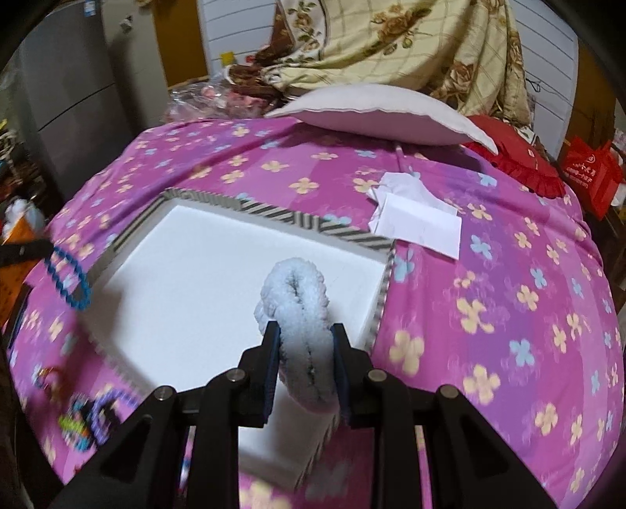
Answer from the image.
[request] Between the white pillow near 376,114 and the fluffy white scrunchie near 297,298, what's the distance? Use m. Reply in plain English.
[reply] About 0.367 meters, straight-line.
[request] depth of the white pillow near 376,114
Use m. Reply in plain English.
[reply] 0.333 meters.
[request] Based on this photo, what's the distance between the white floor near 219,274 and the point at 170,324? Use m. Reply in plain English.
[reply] approx 0.077 meters
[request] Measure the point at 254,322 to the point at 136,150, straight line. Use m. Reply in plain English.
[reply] It's about 0.689 meters.
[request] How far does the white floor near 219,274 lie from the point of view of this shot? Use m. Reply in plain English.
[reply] Looks like 0.251 meters.
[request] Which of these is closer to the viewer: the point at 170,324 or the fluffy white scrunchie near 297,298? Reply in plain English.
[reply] The fluffy white scrunchie near 297,298 is in front.
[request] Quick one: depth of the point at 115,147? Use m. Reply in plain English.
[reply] Close to 0.954 meters.
